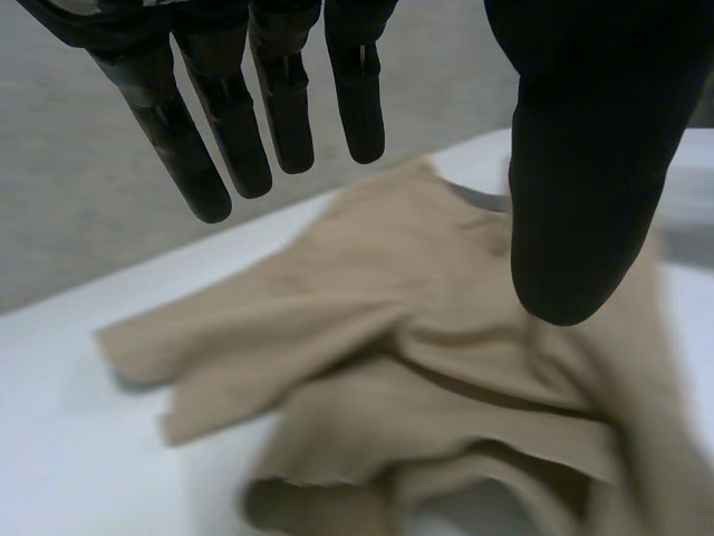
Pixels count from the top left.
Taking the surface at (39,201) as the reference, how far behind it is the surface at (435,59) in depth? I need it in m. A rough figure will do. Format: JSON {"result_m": 0.25}
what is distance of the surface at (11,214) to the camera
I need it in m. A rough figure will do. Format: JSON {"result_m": 0.62}
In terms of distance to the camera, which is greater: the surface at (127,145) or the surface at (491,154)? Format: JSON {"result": "surface at (491,154)"}
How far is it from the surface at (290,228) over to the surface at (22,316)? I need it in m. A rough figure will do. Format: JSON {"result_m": 0.41}
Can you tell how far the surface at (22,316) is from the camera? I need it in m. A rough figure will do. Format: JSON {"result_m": 0.62}
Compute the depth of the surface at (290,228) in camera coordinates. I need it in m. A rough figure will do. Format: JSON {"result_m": 0.72}
